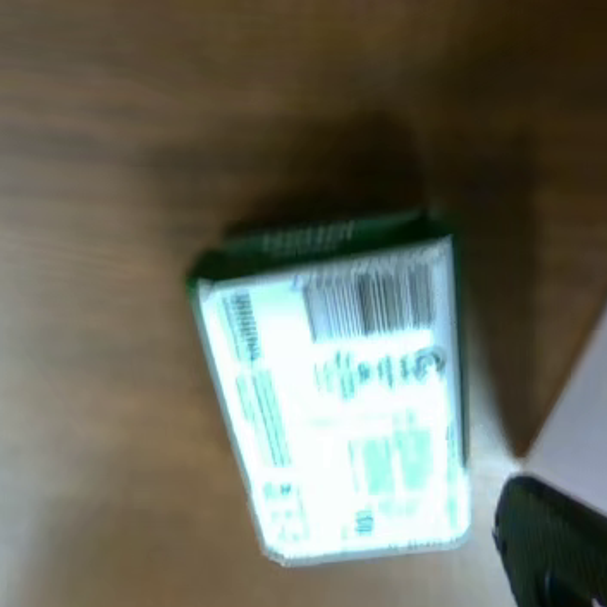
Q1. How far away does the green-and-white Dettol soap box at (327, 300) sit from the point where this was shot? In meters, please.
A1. 0.127 m.

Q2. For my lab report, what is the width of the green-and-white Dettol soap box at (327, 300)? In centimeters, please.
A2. 6.0 cm.

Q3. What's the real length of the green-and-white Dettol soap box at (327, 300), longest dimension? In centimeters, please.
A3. 9.6 cm.

